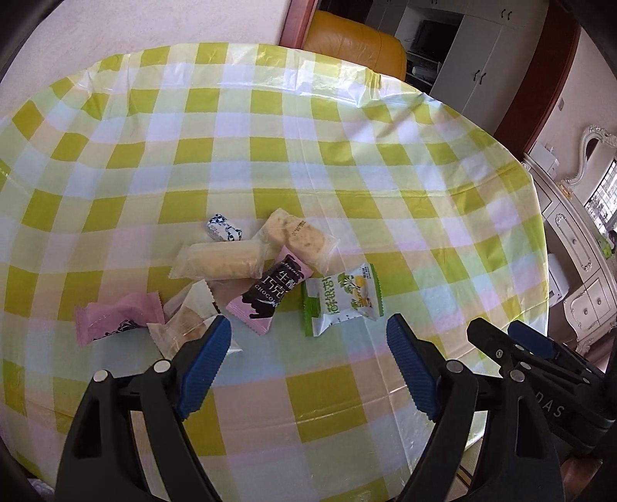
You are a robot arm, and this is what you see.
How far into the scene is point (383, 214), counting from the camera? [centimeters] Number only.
31.5
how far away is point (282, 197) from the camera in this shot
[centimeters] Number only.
28.7
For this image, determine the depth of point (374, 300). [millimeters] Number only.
187
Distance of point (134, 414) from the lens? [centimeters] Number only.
11.2
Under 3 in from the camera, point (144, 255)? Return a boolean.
false
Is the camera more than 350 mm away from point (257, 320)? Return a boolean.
false
